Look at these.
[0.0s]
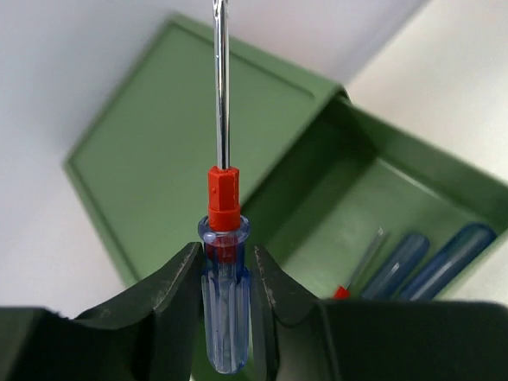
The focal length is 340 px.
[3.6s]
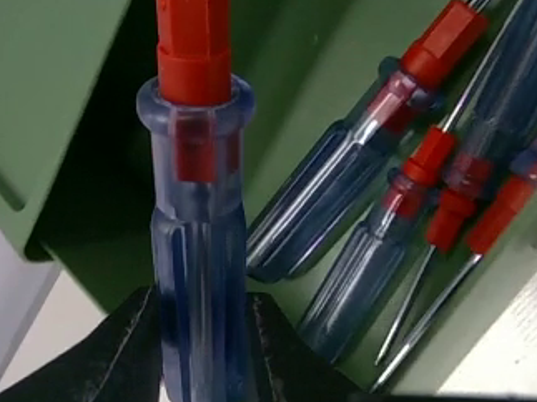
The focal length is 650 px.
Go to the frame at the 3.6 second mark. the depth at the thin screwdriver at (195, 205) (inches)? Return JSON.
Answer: {"estimate_in": 4.7}
